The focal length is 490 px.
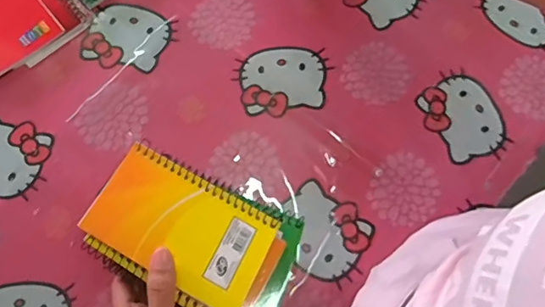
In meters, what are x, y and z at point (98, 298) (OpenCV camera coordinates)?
(-0.147, 0.121, 0.401)

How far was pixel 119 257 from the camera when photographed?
0.352 metres

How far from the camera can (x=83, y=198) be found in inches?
16.47

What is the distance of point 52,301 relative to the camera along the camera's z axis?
1.287 ft

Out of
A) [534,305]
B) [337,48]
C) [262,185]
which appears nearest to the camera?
[534,305]

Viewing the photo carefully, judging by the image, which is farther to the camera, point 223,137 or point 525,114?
point 525,114

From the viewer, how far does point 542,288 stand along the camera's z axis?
0.211m

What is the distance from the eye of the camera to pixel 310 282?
17.21 inches

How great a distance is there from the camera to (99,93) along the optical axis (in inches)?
17.43

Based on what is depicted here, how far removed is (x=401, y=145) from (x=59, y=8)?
353mm

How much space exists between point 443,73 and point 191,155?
0.260m

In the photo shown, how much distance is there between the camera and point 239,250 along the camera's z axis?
0.372 m

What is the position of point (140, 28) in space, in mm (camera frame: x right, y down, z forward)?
(-132, -125, 464)

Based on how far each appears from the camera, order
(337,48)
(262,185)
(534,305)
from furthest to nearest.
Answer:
(337,48) → (262,185) → (534,305)

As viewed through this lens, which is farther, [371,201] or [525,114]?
[525,114]

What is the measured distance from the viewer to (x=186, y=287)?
1.160ft

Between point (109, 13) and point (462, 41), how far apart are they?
35.6 cm

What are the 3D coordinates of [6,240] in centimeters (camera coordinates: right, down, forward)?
(-23.0, 7.6, 39.7)

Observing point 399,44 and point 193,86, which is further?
point 399,44

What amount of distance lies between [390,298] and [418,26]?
0.938 ft

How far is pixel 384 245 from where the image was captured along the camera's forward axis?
45.6 cm

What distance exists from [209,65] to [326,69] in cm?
11.5

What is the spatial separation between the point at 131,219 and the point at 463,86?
1.129ft
